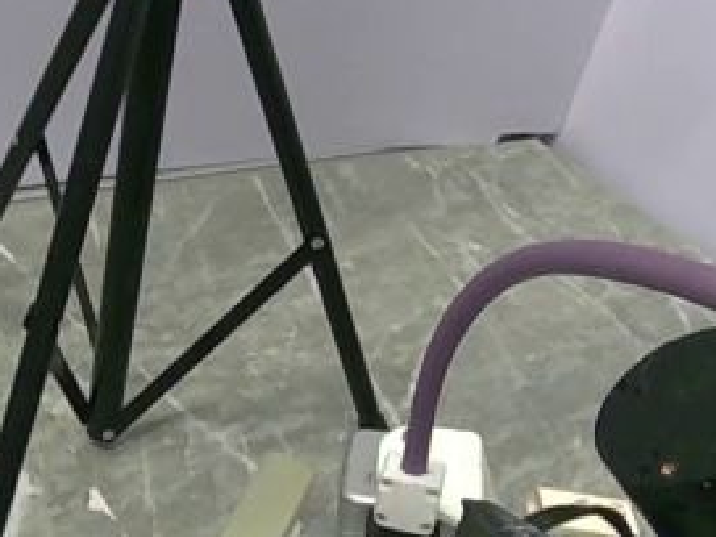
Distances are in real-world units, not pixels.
Based on this photo, what's the distance between the spot at (335,106) and the spot at (56,148)? Round it. Write numbers in words. twenty-five centimetres
Need the closer of the spot at (364,27) and the spot at (538,93) to the camera. the spot at (364,27)
How far does the spot at (538,93) sit from the spot at (364,27)? Round it. Write numbers in words. twenty-four centimetres
